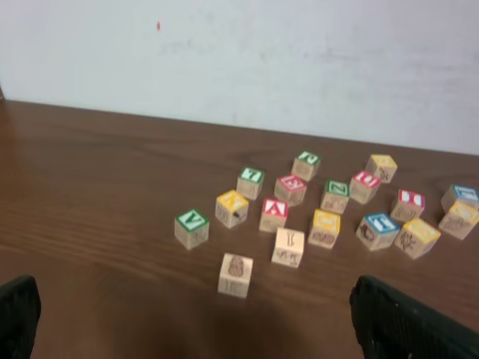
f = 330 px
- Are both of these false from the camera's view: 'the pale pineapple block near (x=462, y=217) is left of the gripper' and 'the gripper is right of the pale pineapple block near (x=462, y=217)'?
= yes
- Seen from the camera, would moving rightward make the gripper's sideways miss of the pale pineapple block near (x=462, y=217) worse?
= no
